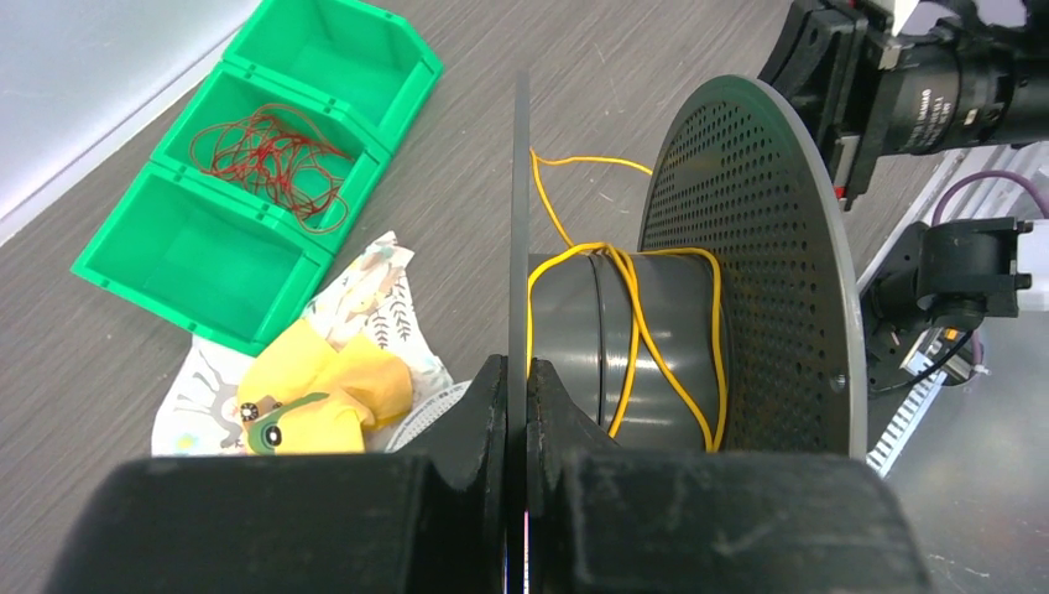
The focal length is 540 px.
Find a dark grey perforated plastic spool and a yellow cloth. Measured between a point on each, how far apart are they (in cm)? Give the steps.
Dark grey perforated plastic spool: pixel (741, 192), depth ≈ 15.6 cm
Yellow cloth: pixel (361, 378), depth ≈ 47.9 cm
Offset across the image ≈ 23.2 cm
Depth offset = 47.9 - 15.6 = 32.3 cm
Total distance = √(offset across the image² + depth offset²) = √(23.2² + 32.3²) = 39.8 cm
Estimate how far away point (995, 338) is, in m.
0.571
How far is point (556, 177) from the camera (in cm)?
59.3
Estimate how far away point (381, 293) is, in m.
0.545
